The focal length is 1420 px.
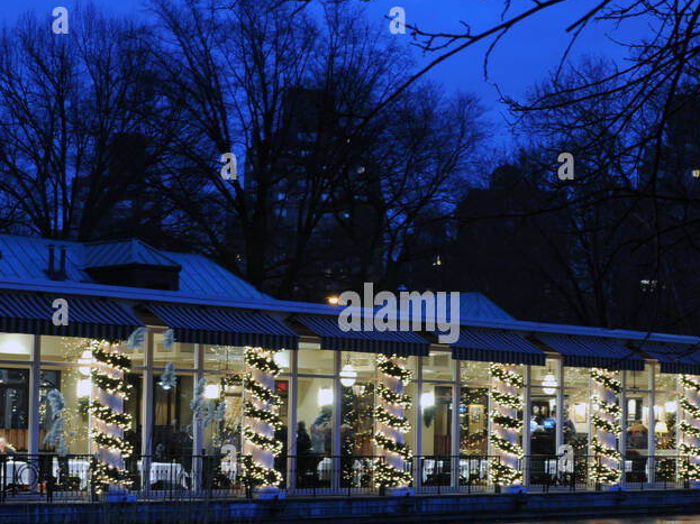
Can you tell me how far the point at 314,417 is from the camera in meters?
32.4

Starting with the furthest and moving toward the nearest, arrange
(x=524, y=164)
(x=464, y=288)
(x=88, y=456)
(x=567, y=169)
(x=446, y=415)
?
(x=464, y=288) > (x=446, y=415) > (x=88, y=456) > (x=524, y=164) > (x=567, y=169)

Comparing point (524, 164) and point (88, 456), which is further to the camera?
point (88, 456)

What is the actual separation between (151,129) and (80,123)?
216 cm

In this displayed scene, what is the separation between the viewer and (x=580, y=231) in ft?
11.6

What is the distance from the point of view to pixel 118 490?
25.2 m

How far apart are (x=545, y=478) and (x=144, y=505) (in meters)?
22.3

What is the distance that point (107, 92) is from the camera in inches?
1778

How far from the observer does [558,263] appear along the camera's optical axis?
4932 cm

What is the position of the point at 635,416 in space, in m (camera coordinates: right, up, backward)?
(7.86, -4.26, -38.70)

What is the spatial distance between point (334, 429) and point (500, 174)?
2715 centimetres

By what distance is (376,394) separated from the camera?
3129 centimetres

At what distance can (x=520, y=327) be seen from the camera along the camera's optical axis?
33452mm

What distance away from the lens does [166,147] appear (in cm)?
4492

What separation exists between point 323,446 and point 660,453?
1073 cm

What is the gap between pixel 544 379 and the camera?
3564 cm

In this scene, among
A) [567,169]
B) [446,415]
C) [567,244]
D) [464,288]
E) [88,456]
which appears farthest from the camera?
[464,288]

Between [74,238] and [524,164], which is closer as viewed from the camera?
[524,164]

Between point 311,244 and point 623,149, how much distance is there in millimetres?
45105

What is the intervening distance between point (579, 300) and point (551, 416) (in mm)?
15217

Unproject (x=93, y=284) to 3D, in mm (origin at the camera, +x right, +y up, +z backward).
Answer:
(-4722, -423, -26437)

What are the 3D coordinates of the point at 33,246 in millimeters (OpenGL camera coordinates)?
(-6557, 313, -29784)

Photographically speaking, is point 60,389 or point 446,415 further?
point 446,415
